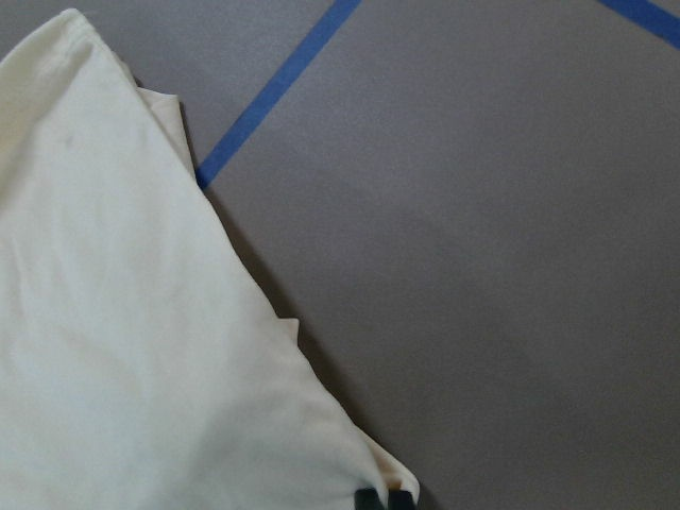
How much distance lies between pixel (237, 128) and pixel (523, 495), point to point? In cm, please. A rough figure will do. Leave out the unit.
19
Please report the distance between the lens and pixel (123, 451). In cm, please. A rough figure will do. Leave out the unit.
20
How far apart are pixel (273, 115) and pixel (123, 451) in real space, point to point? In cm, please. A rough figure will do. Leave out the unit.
15
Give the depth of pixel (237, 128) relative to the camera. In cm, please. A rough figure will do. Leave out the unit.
22
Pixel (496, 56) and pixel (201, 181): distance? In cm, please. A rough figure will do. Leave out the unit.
14
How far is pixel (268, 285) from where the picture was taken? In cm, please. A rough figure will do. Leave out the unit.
21
